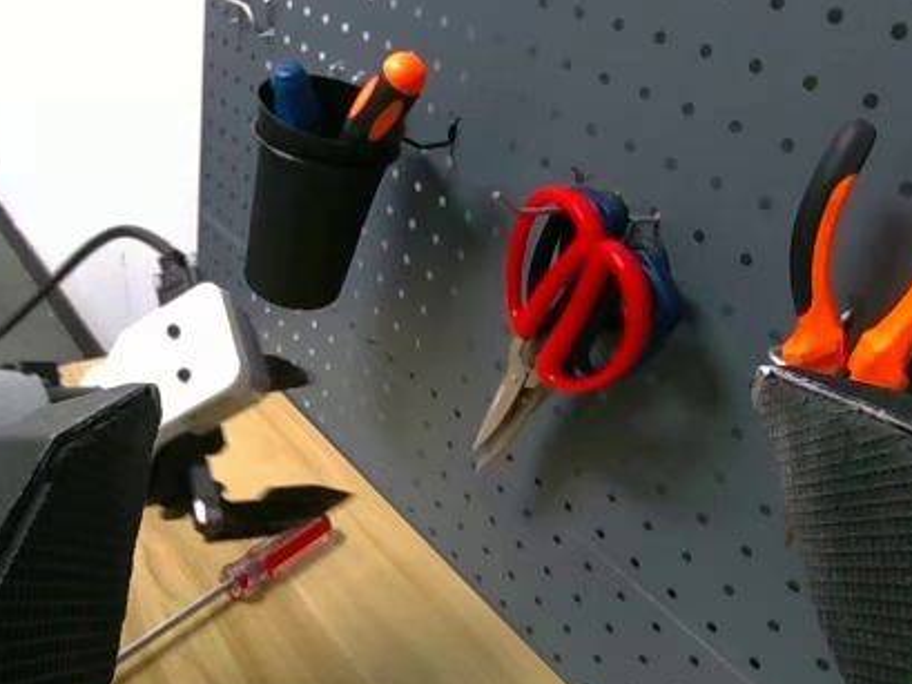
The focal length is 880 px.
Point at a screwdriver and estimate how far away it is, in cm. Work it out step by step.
Pixel: (384, 101)
Edge pixels: (362, 139), (413, 53)
Size in the image = √((413 − 362)² + (139 − 53)²) = 100 px
Real size ≈ 5.1 cm
Depth = focal length × real size / size in the image = 880 × 5.1 / 100 = 44.9 cm
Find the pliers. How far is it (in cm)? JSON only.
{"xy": [817, 346], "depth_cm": 31.7}
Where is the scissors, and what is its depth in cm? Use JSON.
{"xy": [583, 290], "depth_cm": 37.6}
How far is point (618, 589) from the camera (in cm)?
47.5
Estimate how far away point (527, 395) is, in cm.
43.9
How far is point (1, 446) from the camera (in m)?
0.078
